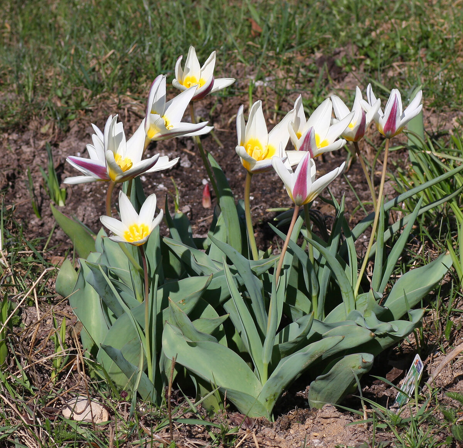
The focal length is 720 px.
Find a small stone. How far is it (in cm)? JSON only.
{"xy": [85, 410], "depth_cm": 65.7}
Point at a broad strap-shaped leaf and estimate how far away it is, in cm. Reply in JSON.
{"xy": [244, 322], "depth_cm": 62.1}
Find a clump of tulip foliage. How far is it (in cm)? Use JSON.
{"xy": [226, 269], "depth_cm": 61.7}
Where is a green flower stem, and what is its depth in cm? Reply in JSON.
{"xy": [375, 218], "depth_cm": 64.8}
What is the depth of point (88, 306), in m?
0.69
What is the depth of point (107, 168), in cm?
57.3
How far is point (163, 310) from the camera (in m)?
0.64
